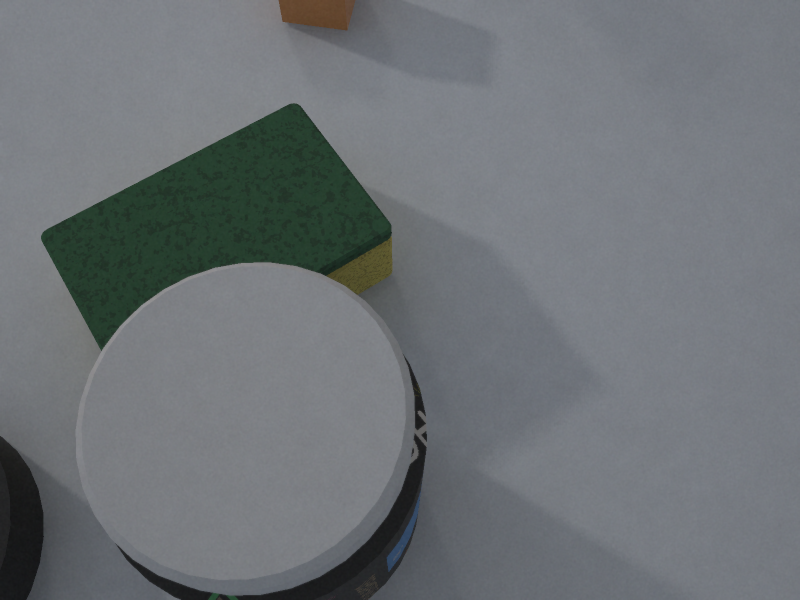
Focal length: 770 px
The camera is separated from the spot at [134, 211] by 26.5 cm.
The sponge at pixel [224, 221] and the jar at pixel [255, 439] are 12.0 cm apart.
From where the picture was taken, the jar at pixel [255, 439] is about 16.1 cm away.
Looking at the spot at [101, 192] and the sponge at pixel [224, 221], the one further back is the spot at [101, 192].
The camera is separated from the spot at [633, 60] by 33.8 cm.
Seen from the camera, the spot at [85, 367] lies at a depth of 27.8 cm.
